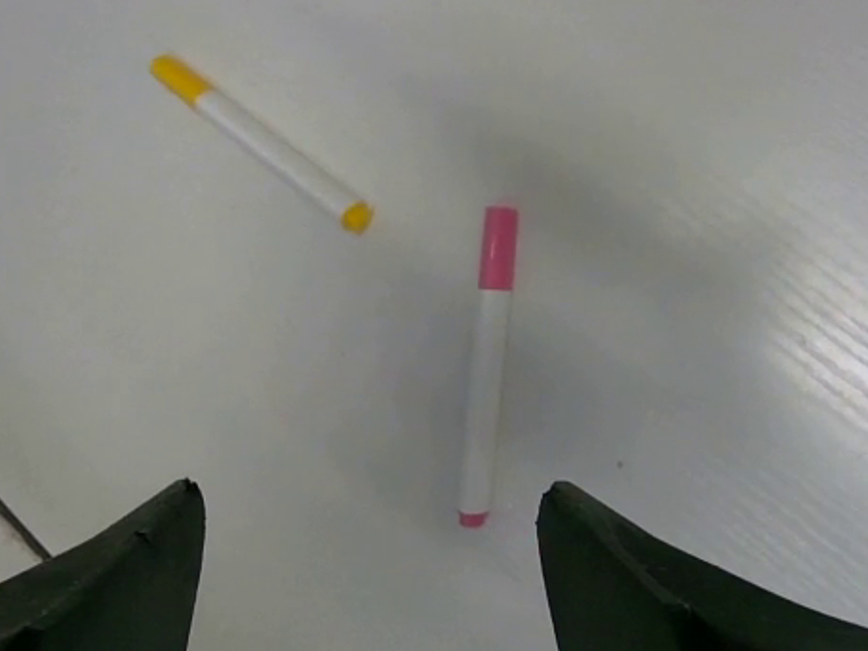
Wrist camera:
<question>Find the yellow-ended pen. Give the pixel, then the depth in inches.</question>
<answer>(259, 141), 12.3 inches</answer>
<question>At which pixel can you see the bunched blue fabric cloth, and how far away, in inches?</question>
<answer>not visible</answer>
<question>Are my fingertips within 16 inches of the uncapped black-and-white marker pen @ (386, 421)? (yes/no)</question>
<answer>uncapped black-and-white marker pen not visible</answer>
